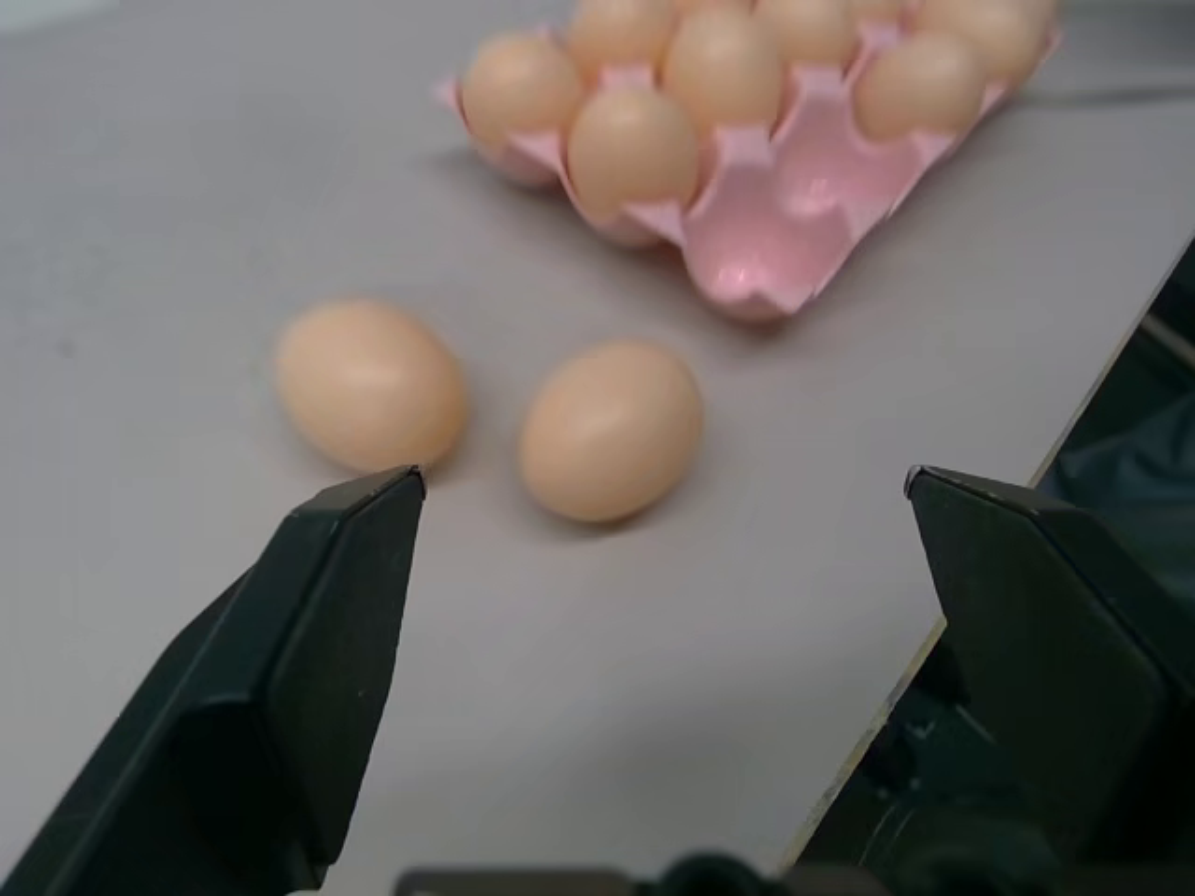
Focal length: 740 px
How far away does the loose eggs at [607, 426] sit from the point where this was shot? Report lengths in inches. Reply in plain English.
6.2 in, roughly.
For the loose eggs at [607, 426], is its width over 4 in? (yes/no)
no
